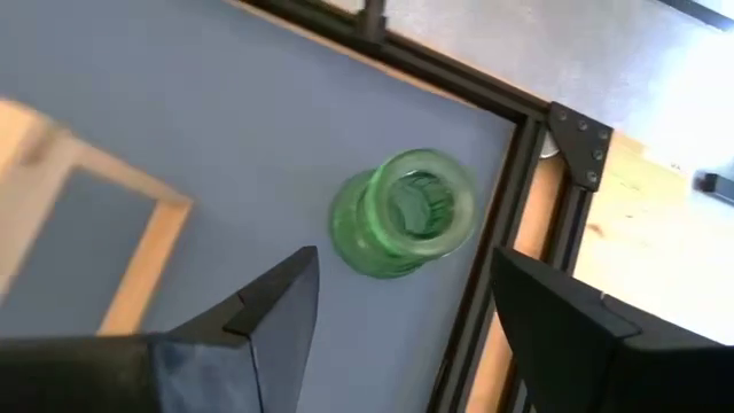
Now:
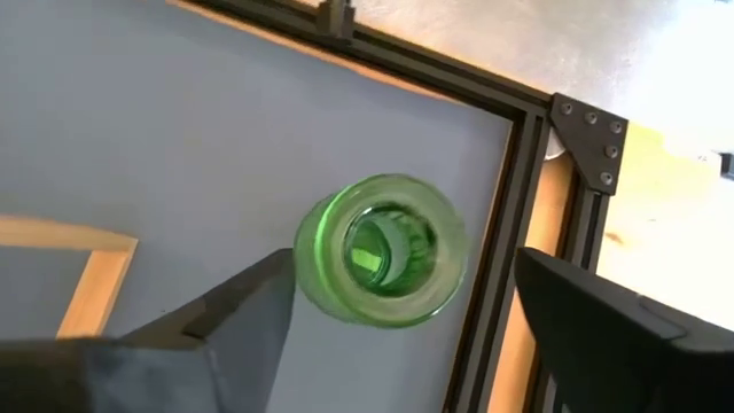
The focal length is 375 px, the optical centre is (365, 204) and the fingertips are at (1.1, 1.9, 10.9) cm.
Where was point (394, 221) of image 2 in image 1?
[425, 185]
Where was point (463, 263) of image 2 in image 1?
[476, 217]
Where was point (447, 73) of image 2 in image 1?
[462, 79]
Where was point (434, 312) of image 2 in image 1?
[448, 253]
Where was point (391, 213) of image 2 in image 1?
[424, 179]
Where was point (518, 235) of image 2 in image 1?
[514, 218]
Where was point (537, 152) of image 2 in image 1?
[534, 150]
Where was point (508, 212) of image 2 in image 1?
[507, 198]
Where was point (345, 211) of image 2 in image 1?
[391, 173]
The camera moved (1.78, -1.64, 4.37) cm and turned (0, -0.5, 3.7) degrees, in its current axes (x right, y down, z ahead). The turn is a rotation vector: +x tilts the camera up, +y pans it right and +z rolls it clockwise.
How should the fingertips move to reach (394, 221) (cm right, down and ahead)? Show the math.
Match in image 1: (425, 185)
Lens distortion: small
With the camera's turn undone = (425, 185) rotated by (0, 0.5, -3.7) degrees = (427, 181)
Shift in y = 181 - 221 = -40 px
Pixels from centre = 181 - 204 = -23 px
Depth = (focal length * move down - pixels from centre * move ahead) / shift = (375 * (-1.64) - (-23) * 4.37) / (-40) = (-615 - (-100.51)) / (-40) = -514.49 / (-40) = 12.9 cm
Right of the camera = (x - centre x) * depth / focal length = (394 - 365) * 12.9 / 375 = 1.0 cm
Down from the camera = (y - centre y) * depth / focal length = (221 - 204) * 12.9 / 375 = 0.6 cm
From the fingertips = (right, down, depth) - fingertips = (1.0, 0.6, 12.9) - (1.1, 1.9, 10.9) = (-0.1, -1.3, 2.0) cm
Is that point where the fingertips would close? no
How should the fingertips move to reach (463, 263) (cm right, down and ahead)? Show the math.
Match in image 1: (476, 217)
Lens distortion: small
With the camera's turn undone = (476, 217) rotated by (0, 0.5, -3.7) degrees = (480, 210)
Shift in y = 210 - 263 = -53 px
Pixels from centre = 210 - 204 = 6 px
Depth = (focal length * move down - pixels from centre * move ahead) / shift = (375 * (-1.64) - 6 * 4.37) / (-53) = (-615 - 26.22) / (-53) = -641.22 / (-53) = 12.1 cm
Right of the camera = (x - centre x) * depth / focal length = (463 - 365) * 12.1 / 375 = 3.2 cm
Down from the camera = (y - centre y) * depth / focal length = (263 - 204) * 12.1 / 375 = 1.9 cm
From the fingertips = (right, down, depth) - fingertips = (3.2, 1.9, 12.1) - (1.1, 1.9, 10.9) = (2.1, 0.0, 1.2) cm
Is that point where the fingertips would close? maybe
